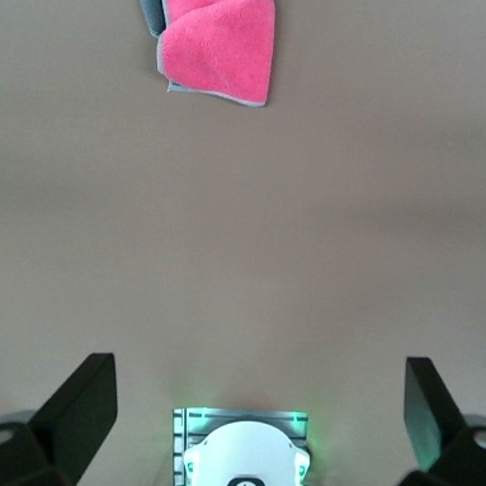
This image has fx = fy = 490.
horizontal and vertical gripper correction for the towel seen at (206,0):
7.9 cm to the left / 21.0 cm up
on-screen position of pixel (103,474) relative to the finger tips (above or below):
below
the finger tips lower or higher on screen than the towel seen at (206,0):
lower
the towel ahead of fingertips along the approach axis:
36.3 cm
